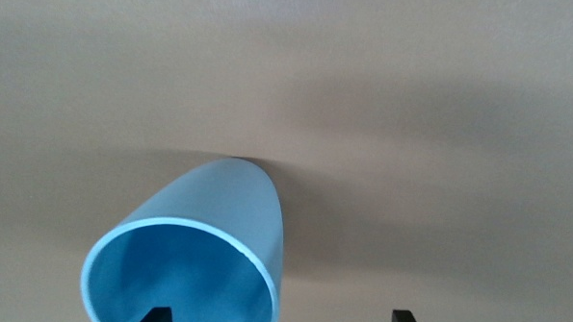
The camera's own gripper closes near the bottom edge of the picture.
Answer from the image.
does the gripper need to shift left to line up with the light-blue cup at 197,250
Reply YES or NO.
YES
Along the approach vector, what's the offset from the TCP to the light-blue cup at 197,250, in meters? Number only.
0.060
